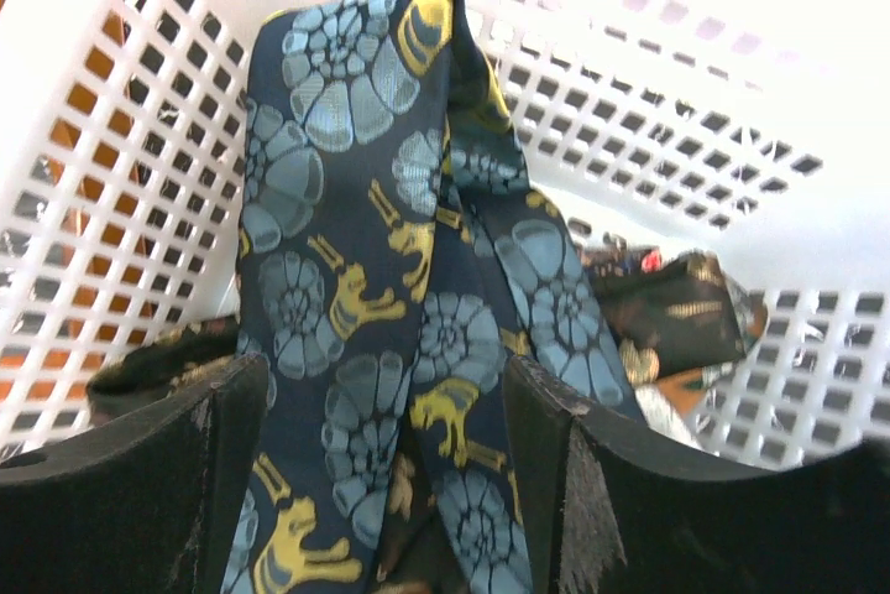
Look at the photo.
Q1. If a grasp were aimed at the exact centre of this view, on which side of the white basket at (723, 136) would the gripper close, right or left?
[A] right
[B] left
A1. B

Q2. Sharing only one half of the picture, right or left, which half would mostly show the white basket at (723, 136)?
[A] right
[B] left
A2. A

